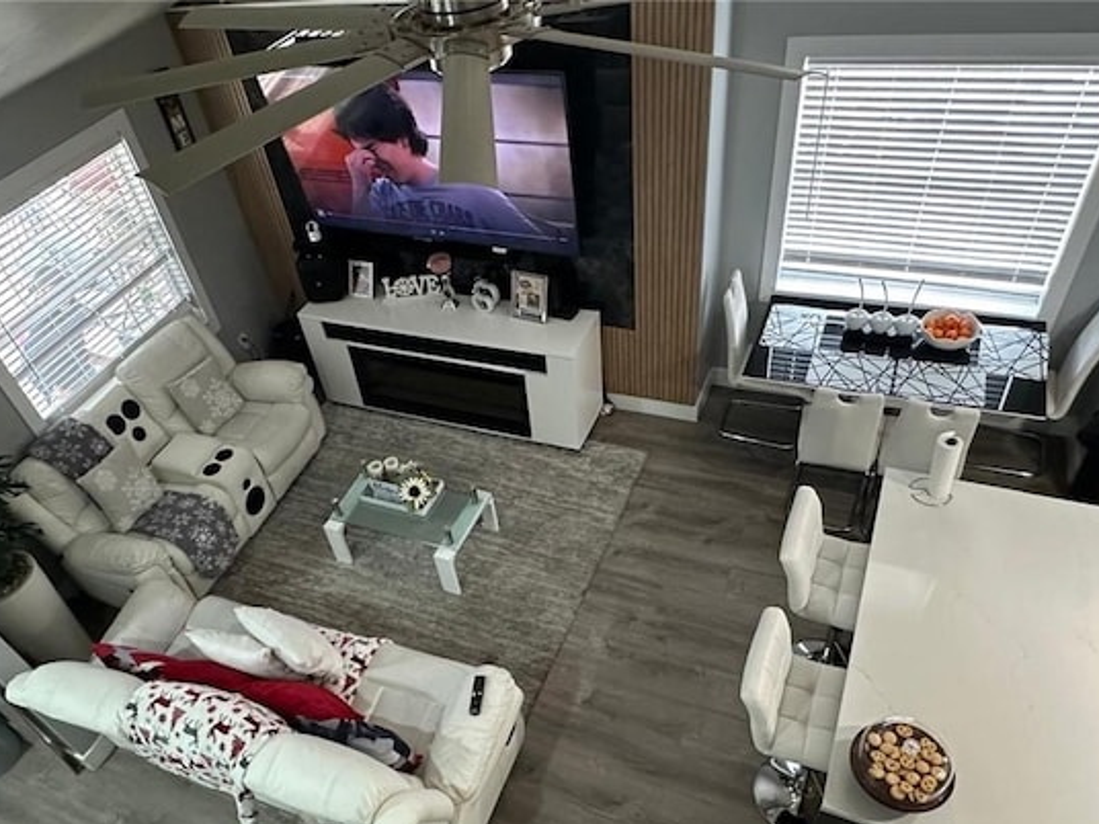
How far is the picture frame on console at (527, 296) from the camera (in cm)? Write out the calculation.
Endpoints: (529, 272), (529, 319)
Physical size ≈ 24.1 cm
Size in pixels = 319 - 272 = 47 px
Focal length ≈ 850 px
Distance = focal length · physical size / size in pixels = 850 · 24.1 / 47 = 435.9 cm
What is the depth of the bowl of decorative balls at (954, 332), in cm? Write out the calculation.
Endpoints: (920, 329), (980, 329)
Physical size ≈ 27.1 cm
Size in pixels = 980 - 920 = 60 px
Distance = focal length · physical size / size in pixels = 850 · 27.1 / 60 = 383.9 cm
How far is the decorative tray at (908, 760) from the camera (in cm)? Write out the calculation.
Endpoints: (850, 765), (952, 765)
Physical size ≈ 27.0 cm
Size in pixels = 952 - 850 = 102 px
Distance = focal length · physical size / size in pixels = 850 · 27.0 / 102 = 225.0 cm
